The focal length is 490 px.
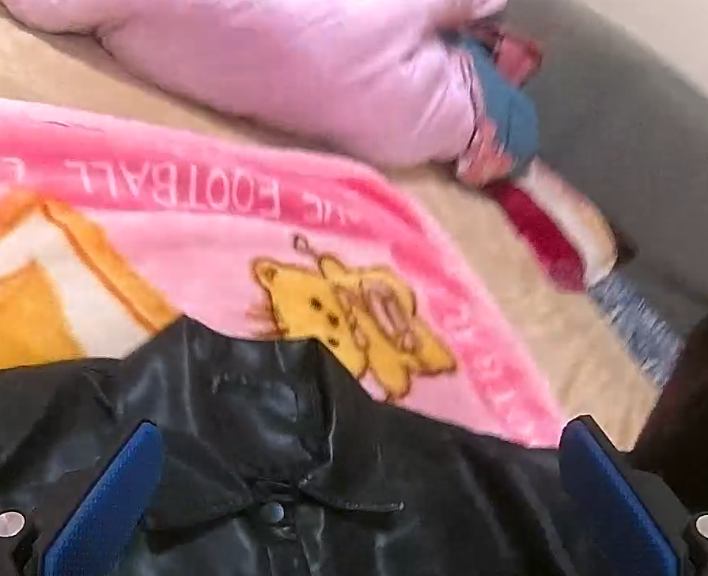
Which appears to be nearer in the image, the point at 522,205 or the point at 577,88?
the point at 522,205

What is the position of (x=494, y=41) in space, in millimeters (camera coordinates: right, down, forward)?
(433, -761, 1323)

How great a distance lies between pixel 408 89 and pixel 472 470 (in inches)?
23.71

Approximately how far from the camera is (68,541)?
0.209 ft

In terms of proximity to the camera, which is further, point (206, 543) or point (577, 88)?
point (577, 88)

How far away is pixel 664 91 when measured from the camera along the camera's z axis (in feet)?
3.659

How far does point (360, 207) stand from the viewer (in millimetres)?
666

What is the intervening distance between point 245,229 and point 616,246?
1057mm

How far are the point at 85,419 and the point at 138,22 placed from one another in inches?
23.44

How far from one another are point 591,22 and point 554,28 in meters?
0.135

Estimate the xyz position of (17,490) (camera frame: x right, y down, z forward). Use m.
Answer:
(-0.184, 0.110, 0.202)

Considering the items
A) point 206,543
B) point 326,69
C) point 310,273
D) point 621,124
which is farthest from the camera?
point 621,124

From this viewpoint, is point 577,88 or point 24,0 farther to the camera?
point 577,88

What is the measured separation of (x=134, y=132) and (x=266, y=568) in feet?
1.511

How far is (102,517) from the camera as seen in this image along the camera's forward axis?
0.077 metres

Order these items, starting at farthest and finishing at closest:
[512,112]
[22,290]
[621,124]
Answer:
[621,124] > [512,112] > [22,290]

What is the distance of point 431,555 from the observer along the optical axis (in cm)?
29.4

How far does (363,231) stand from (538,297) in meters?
0.403

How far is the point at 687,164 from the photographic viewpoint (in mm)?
1050

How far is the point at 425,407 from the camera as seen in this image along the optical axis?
1.497ft

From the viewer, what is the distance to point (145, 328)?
352mm

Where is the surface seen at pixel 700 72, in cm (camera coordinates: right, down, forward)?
(111.5, -69.8, 116.3)

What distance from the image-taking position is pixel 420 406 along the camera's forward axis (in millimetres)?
452
